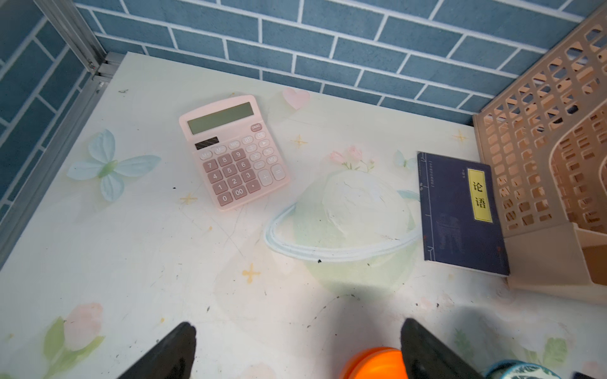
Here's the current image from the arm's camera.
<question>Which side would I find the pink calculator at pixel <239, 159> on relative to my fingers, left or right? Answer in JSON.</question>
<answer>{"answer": "left"}</answer>
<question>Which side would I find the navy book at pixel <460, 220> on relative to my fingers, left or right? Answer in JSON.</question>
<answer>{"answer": "right"}</answer>
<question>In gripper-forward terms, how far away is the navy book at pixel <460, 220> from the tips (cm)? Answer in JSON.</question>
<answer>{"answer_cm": 23.5}</answer>
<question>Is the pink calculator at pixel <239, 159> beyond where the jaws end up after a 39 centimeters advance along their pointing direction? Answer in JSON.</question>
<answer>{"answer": false}</answer>
